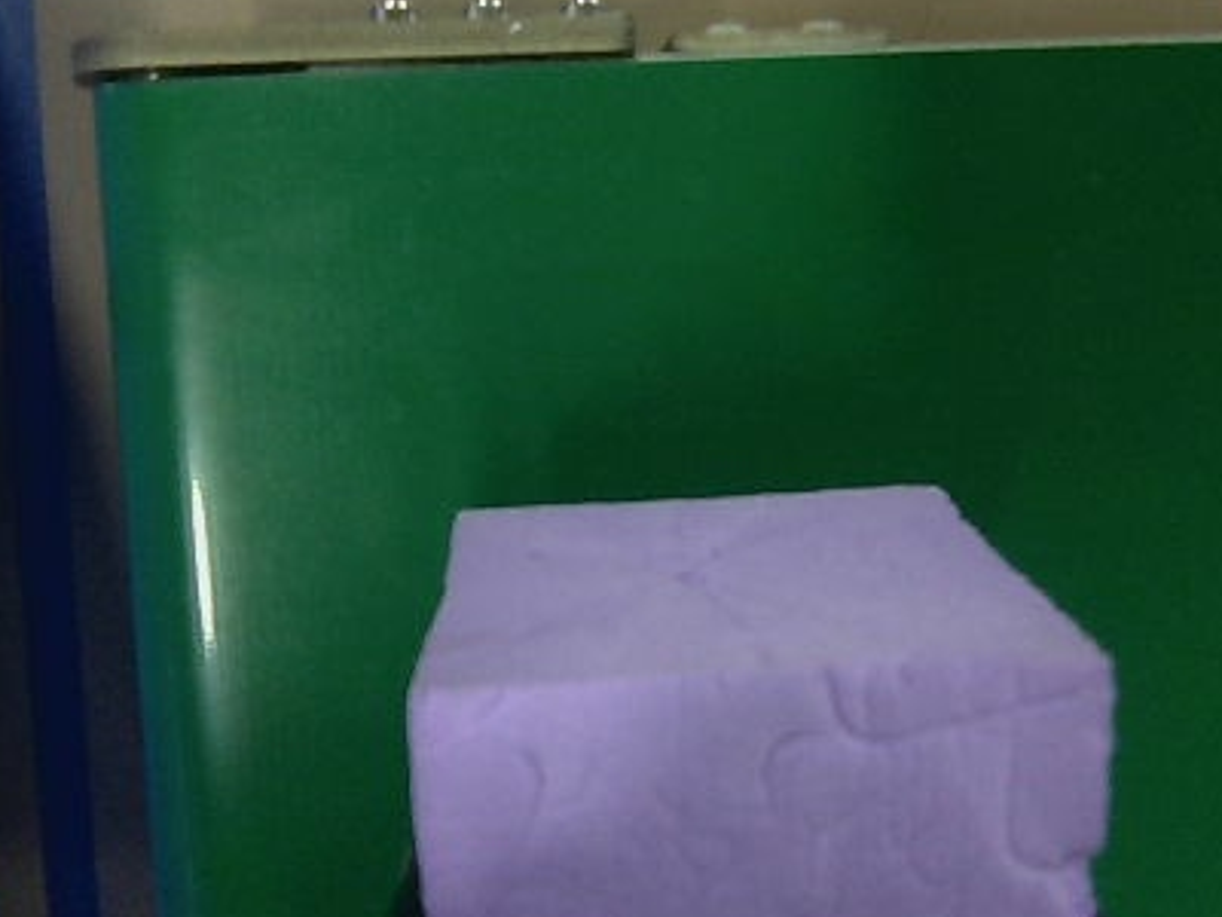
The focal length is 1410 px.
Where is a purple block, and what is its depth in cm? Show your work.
Position in the image: (762, 759)
Opposite edges: (417, 811), (1104, 811)
Apparent size = 1104 - 417 = 687 px
Actual size ~ 5.6 cm
Depth = focal length * actual size / apparent size = 1410 * 5.6 / 687 = 11.5 cm
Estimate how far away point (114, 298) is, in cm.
20.6
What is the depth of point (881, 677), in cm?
11.4
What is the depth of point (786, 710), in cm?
11.4
